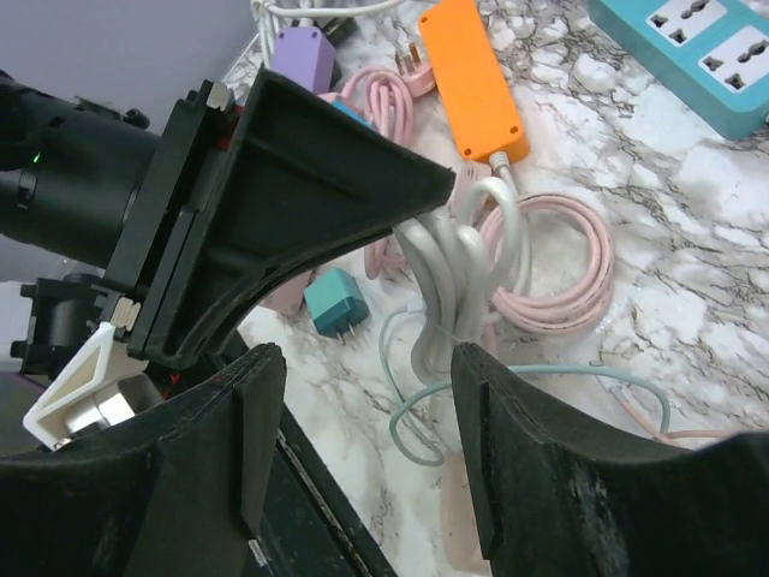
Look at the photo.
left/right shift for the socket near <679, 21>	198 millimeters right
fingers to the socket near <679, 21> forward along the gripper's pointing direction	247 millimeters
